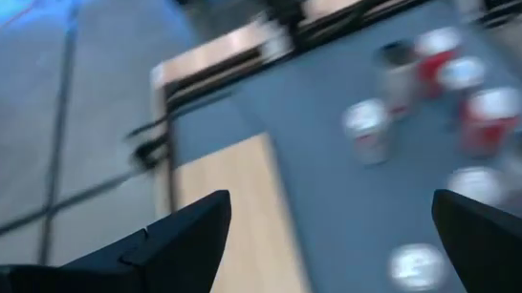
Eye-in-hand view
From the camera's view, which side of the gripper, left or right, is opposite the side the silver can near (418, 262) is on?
left
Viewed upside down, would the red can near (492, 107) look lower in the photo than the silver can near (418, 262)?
yes
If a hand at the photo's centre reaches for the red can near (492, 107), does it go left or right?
right
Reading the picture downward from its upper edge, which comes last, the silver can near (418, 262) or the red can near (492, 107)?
the silver can
